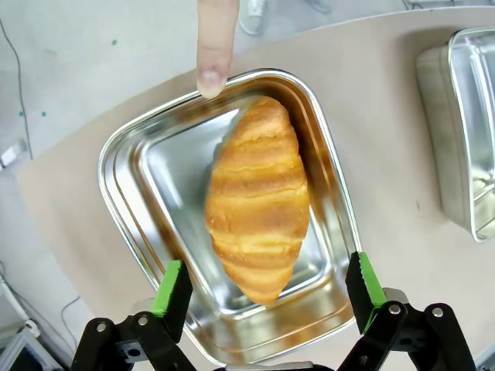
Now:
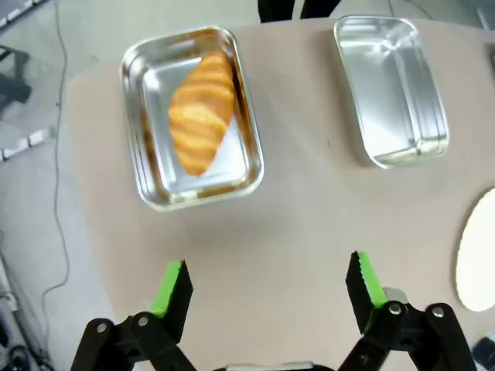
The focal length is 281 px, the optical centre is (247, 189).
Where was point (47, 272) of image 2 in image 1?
[59, 290]
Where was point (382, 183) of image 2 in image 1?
[462, 230]
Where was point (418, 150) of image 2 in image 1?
out of view
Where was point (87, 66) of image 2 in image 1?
[43, 62]
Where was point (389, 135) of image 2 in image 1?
[474, 174]
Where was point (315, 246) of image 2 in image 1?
hidden
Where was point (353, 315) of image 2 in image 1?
hidden
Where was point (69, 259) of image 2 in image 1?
hidden
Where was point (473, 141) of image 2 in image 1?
out of view
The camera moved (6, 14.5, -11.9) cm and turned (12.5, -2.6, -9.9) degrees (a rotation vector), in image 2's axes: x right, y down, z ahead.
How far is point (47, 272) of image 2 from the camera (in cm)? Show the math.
Same point in image 1: (59, 290)
Lens distortion: too large to triangulate
Depth by eye ≈ 116.9 cm
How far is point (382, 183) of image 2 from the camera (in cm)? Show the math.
Same point in image 1: (462, 230)
Lens distortion: too large to triangulate
Depth by eye ≈ 33.4 cm
